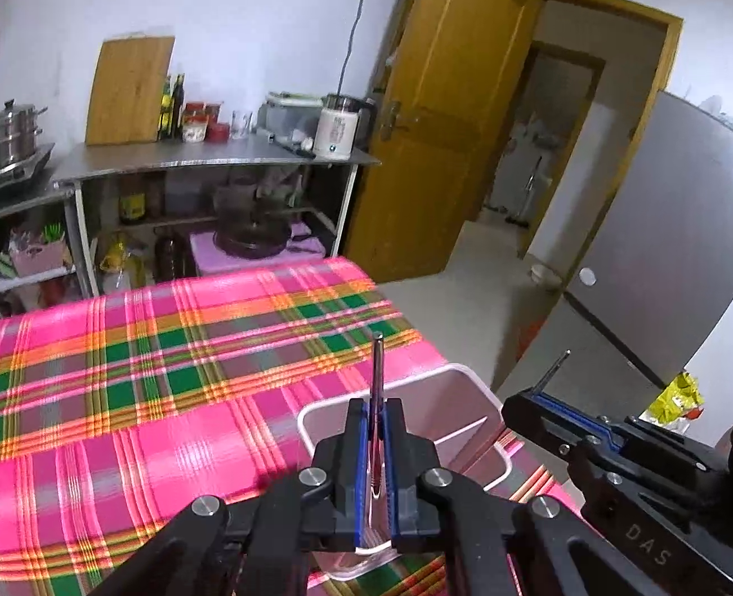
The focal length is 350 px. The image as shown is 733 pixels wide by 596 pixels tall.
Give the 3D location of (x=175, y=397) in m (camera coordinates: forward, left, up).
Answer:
(0.328, 0.211, -0.106)

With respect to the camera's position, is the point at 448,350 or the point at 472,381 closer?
the point at 472,381

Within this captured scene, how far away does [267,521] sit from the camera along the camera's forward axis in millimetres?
62

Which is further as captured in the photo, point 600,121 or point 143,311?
point 600,121

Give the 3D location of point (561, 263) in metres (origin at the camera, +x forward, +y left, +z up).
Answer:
(2.650, -1.675, 0.321)

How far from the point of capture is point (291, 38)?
1186 mm

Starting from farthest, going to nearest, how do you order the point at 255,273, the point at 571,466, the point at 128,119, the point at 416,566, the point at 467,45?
the point at 467,45, the point at 128,119, the point at 255,273, the point at 416,566, the point at 571,466

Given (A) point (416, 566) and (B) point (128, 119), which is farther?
(B) point (128, 119)

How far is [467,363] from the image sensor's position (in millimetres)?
1610

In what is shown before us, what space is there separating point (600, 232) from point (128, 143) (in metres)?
1.698

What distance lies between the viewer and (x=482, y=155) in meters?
1.779

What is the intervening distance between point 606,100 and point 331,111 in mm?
2347

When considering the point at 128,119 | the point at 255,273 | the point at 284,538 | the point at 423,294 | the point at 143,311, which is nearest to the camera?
the point at 284,538

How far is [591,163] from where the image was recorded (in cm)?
220.3

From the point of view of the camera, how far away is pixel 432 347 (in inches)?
19.70

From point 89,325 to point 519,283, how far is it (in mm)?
2646

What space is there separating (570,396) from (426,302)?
1.037 m

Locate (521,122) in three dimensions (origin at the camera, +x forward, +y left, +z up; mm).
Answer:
(3033, -1590, 1866)

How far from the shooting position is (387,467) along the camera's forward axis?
3.22 inches

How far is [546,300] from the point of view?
2.393 m

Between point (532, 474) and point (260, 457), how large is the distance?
31.7 cm

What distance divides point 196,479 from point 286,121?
4.394 ft

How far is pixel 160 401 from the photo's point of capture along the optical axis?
0.318 metres
